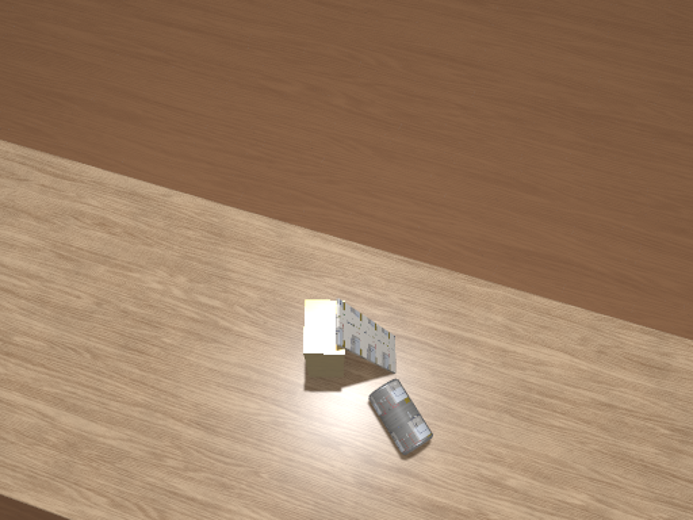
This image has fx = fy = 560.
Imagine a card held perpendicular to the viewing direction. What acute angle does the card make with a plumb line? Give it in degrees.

68°

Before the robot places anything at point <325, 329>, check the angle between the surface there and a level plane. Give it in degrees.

0°

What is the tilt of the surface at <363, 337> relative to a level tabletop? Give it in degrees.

65°

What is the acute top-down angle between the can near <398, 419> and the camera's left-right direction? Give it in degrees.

59°

